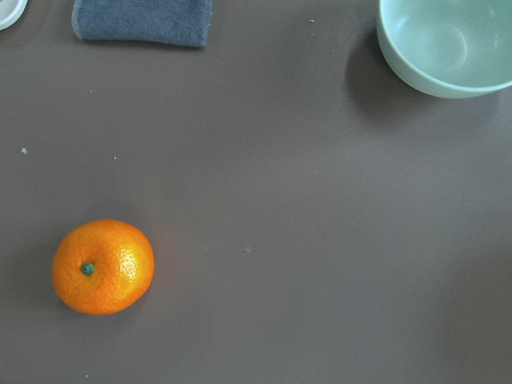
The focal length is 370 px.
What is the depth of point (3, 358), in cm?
30.4
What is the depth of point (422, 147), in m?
0.322
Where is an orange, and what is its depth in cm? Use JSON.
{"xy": [104, 263], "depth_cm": 26.2}
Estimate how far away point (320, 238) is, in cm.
31.3
